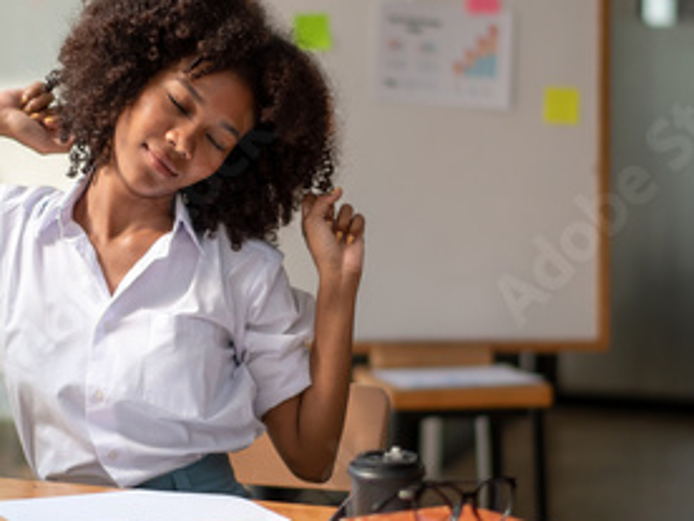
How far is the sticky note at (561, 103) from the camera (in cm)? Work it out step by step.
Endpoints: (561, 86), (561, 125)
Physical span: about 9.6 cm
Span in pixels = 125 - 86 = 39 px
Focal length: about 1580 px
Distance = focal length * physical span / span in pixels = 1580 * 9.6 / 39 = 388.9 cm
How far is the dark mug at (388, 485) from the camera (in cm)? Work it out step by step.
Endpoints: (348, 474), (424, 474)
Physical span: about 8.0 cm
Span in pixels = 424 - 348 = 76 px
Distance = focal length * physical span / span in pixels = 1580 * 8.0 / 76 = 166.3 cm
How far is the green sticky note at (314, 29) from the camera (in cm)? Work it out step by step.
Endpoints: (292, 32), (331, 32)
Physical span: about 9.7 cm
Span in pixels = 331 - 292 = 39 px
Distance = focal length * physical span / span in pixels = 1580 * 9.7 / 39 = 393.0 cm
